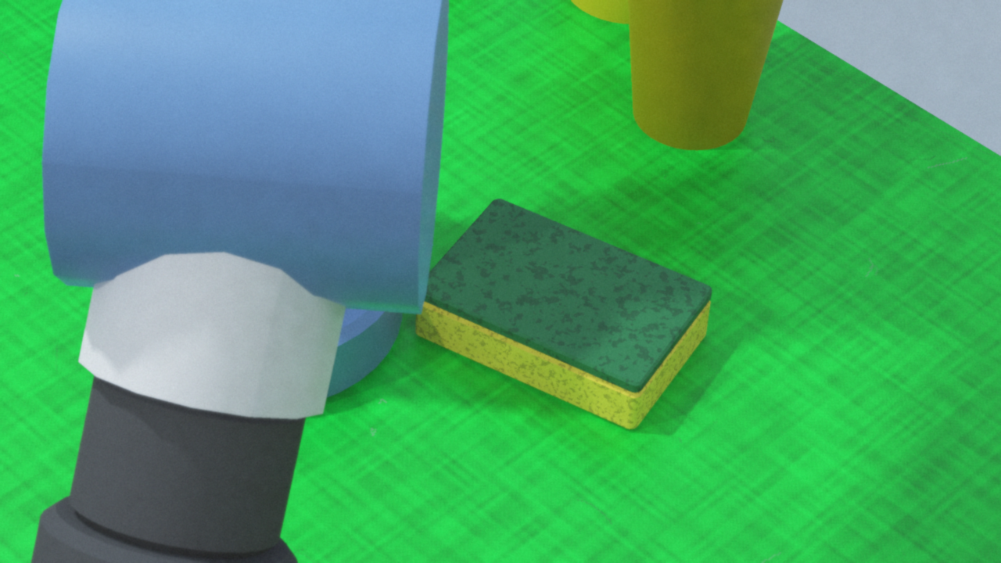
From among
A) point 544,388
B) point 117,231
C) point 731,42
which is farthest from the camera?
point 731,42

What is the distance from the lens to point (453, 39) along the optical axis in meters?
1.201

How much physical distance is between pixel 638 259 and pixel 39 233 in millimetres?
259

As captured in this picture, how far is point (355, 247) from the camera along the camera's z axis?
2.146 ft

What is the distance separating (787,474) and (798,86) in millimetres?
246

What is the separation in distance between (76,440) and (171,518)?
342 mm

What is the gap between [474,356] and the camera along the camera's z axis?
104.4 cm

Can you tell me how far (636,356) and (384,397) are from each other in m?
0.104

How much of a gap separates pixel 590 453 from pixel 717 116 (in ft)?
0.647

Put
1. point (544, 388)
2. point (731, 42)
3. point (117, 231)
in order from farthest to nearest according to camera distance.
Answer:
point (731, 42)
point (544, 388)
point (117, 231)

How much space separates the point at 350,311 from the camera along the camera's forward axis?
3.333 ft

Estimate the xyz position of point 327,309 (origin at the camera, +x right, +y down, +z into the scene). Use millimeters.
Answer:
(-46, 7, 679)

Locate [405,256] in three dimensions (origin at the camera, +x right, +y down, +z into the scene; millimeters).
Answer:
(-25, -6, 655)

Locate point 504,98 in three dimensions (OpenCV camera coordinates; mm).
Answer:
(2, -85, 1172)

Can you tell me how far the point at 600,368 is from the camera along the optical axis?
3.312 ft

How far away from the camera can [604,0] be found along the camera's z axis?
47.54 inches

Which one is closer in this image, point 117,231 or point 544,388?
point 117,231

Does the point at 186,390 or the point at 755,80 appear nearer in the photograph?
the point at 186,390

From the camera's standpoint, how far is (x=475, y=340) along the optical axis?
103.8cm

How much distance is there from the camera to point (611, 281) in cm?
104.6

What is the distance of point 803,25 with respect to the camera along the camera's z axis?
2312 millimetres

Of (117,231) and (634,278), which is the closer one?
(117,231)

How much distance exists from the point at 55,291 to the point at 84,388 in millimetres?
59
